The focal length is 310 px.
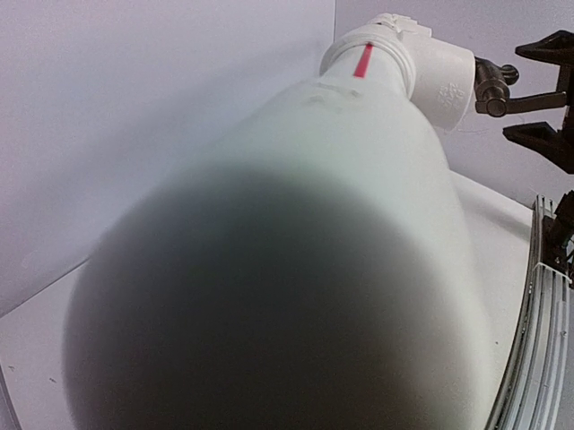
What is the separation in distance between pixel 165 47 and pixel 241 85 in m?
0.227

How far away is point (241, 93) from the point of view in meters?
0.693

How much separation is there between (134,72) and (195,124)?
19.0cm

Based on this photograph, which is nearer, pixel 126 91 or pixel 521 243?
pixel 126 91

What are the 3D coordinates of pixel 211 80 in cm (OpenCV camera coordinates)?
(-14.5, -28.0, 60.9)

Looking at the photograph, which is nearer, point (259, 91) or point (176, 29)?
point (176, 29)

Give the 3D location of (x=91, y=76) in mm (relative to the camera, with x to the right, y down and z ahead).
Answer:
(-311, -222, 411)

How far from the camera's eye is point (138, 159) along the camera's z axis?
0.556 meters

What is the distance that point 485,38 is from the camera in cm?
58.1

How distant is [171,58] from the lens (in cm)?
51.3

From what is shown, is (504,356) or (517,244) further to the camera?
(517,244)

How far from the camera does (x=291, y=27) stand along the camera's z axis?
0.715 metres

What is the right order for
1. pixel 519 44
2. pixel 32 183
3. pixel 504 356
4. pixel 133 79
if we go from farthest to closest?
pixel 519 44
pixel 133 79
pixel 32 183
pixel 504 356

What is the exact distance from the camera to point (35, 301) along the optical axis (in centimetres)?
43.2

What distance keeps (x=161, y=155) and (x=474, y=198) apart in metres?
0.764

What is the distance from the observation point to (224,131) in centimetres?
70.4

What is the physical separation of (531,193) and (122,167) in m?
1.038

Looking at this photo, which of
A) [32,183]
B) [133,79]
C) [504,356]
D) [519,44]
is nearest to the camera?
[504,356]

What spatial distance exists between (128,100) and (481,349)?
73.4 centimetres

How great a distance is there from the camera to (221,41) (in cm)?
57.9

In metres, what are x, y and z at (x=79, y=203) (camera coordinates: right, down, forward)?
(-0.370, -0.011, 0.486)

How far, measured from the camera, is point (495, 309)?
1.404 feet

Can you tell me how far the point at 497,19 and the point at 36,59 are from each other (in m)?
0.984
